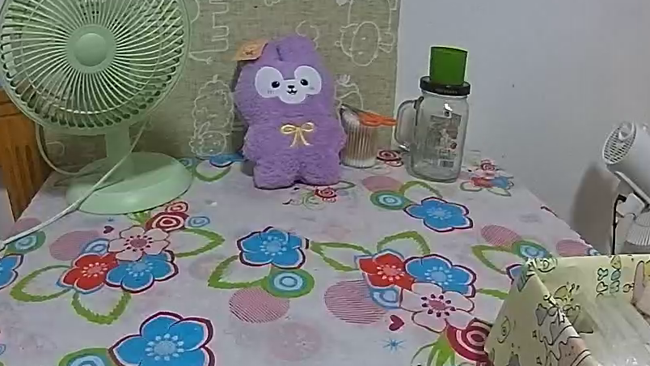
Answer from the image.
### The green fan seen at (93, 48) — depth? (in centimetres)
That's 45.7 centimetres.

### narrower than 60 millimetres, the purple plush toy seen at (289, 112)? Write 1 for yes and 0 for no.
0

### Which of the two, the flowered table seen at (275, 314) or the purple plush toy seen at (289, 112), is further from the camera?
The purple plush toy is deeper.

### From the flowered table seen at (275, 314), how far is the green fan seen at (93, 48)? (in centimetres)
About 32.0 centimetres.

